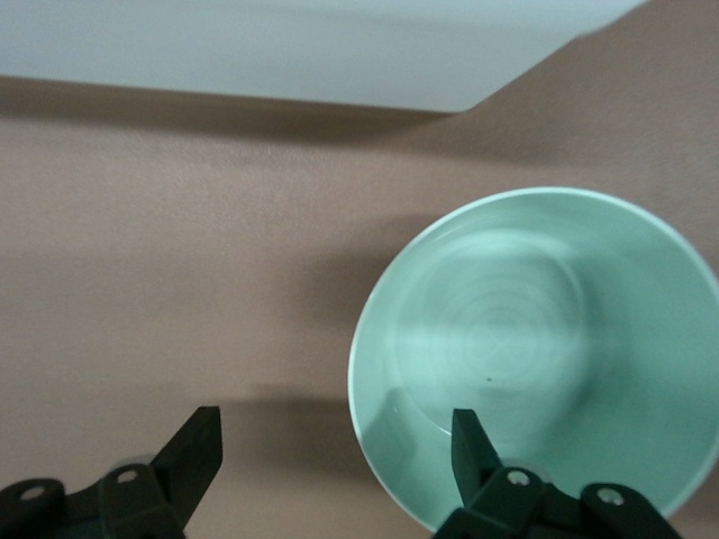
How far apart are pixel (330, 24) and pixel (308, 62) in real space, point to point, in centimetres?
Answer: 3.0 centimetres
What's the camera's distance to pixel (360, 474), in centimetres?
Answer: 18.8 centimetres
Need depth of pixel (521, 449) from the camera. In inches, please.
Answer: 7.2 inches
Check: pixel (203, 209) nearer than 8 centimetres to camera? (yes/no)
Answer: no
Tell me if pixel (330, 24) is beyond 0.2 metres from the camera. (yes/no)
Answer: no
